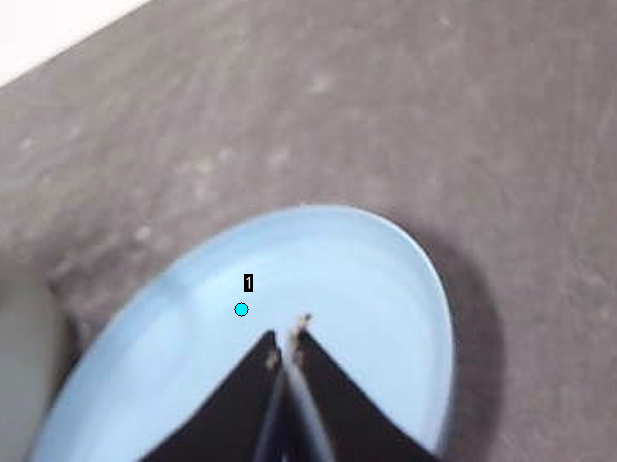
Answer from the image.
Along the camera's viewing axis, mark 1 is 0.363 metres out.
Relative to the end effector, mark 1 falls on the left.
